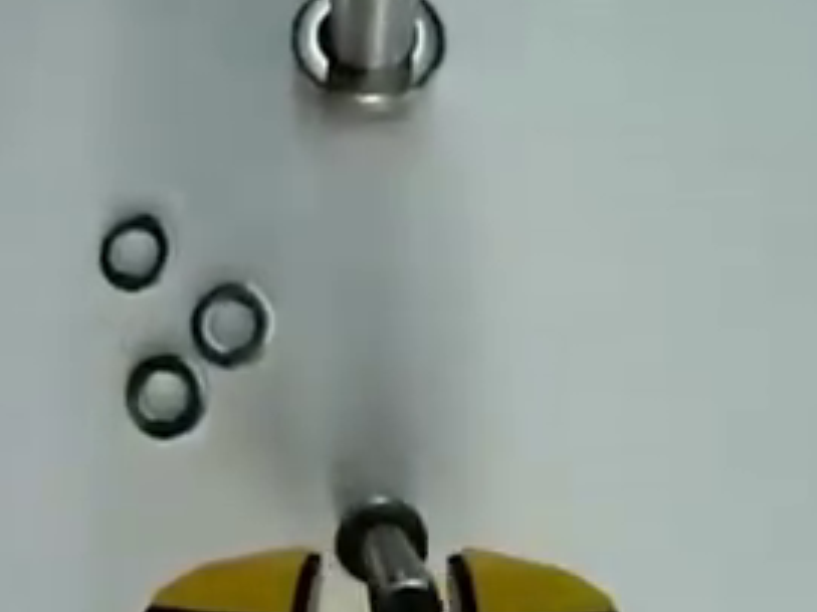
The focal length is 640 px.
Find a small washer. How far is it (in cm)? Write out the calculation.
Position in the image: (221, 345)
Edge pixels: (201, 355), (261, 296)
Span in pixels = √((261 - 201)² + (355 - 296)²) = 84 px
Real span ≈ 1.9 cm
Distance from the camera = focal length × real span / span in pixels = 640 × 1.9 / 84 = 14.5 cm
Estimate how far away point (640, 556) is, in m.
0.13
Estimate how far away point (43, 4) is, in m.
0.17
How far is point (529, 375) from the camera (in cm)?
14.0
